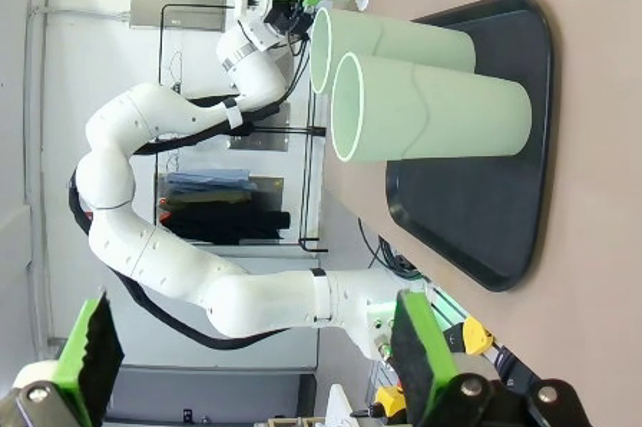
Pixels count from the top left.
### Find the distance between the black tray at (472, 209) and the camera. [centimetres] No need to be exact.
Close to 49 centimetres.

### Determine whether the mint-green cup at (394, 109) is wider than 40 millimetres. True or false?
True

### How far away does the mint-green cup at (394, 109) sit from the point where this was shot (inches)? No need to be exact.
Looks like 14 inches.

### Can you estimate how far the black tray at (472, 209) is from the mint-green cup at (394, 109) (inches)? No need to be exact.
I'd say 7 inches.

